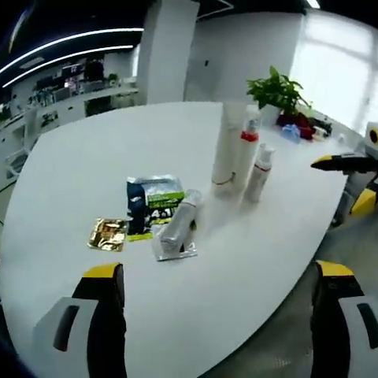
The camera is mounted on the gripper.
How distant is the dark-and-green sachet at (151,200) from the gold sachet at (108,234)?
104 millimetres
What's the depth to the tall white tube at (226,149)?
275 millimetres
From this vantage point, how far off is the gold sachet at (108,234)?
250 millimetres
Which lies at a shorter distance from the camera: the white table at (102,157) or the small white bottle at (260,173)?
The small white bottle
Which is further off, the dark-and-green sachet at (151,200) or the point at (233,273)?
The dark-and-green sachet at (151,200)
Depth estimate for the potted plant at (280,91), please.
778 millimetres
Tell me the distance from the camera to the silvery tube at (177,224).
238 millimetres
